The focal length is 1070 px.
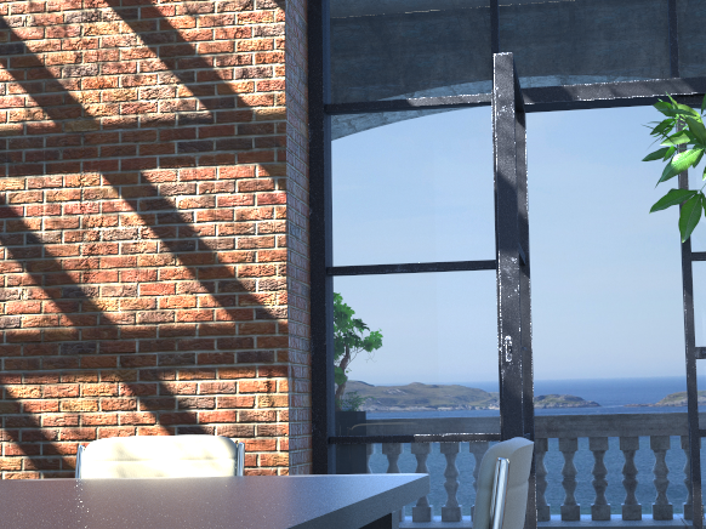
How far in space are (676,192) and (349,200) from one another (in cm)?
159

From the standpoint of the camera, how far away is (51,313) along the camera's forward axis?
203 inches

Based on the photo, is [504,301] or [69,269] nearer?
[504,301]

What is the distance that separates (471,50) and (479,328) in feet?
4.55

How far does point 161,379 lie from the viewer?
4.99 metres

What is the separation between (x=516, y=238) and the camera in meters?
4.35

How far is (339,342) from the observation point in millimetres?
5321

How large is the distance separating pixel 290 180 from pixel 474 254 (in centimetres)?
96

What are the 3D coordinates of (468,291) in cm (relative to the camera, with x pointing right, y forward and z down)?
(57, 521, 13)

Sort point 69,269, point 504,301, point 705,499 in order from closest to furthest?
point 504,301 → point 705,499 → point 69,269

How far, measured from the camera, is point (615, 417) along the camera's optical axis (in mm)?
8151

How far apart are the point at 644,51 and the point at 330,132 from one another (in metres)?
1.60

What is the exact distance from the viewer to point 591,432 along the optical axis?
821cm

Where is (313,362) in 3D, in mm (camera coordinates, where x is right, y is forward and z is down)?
(-189, 5252, 477)

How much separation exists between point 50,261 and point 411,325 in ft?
5.68

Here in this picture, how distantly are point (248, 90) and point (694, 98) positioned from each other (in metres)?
2.11

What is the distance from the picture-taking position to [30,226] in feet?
17.2

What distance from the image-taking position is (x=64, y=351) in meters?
5.11

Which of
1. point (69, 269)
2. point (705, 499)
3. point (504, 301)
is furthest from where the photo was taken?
point (69, 269)

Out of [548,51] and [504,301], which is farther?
[548,51]

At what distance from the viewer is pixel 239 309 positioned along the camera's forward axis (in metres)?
4.95

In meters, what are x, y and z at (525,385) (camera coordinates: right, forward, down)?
(0.82, 5.01, 0.57)

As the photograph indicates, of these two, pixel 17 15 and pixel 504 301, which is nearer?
pixel 504 301
